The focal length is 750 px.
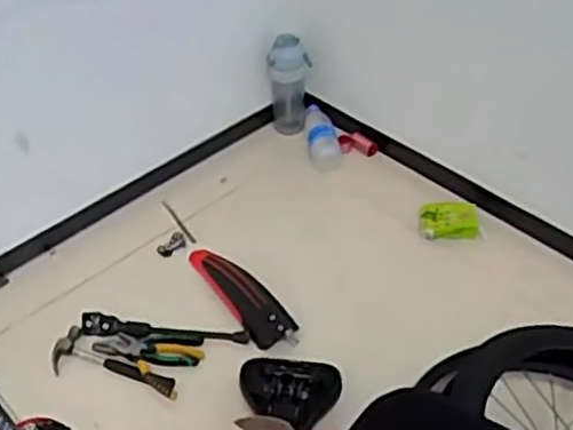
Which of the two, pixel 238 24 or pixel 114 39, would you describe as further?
pixel 238 24

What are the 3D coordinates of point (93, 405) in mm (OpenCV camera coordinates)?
(-328, 323, 1263)

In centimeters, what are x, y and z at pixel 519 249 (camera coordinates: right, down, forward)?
(44.8, 6.7, 147.1)

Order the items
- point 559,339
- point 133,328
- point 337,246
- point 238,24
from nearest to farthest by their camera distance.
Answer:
1. point 559,339
2. point 133,328
3. point 337,246
4. point 238,24

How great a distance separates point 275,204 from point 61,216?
43.7 cm

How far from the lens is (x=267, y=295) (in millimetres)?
1338

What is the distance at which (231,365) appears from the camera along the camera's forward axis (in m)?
1.285

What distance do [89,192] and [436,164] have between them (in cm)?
72.3

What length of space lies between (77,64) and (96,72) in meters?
0.045

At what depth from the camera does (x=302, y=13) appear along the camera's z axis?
1.734 m

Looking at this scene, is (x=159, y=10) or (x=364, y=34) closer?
(x=159, y=10)

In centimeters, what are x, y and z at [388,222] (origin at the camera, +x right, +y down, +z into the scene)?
(20.8, 1.5, 155.5)

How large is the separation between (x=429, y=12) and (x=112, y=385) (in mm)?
1065

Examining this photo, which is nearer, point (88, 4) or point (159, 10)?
point (88, 4)

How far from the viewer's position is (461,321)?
4.651 ft

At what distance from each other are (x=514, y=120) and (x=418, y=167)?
285 mm

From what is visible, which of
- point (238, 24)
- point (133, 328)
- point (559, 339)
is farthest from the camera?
point (238, 24)

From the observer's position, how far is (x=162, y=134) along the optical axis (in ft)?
5.378

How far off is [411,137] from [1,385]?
96.0cm

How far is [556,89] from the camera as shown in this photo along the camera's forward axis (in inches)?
51.16

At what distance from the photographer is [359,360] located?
129.2 centimetres

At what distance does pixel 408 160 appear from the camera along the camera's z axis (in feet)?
5.443

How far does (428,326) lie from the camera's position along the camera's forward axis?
142.1 centimetres
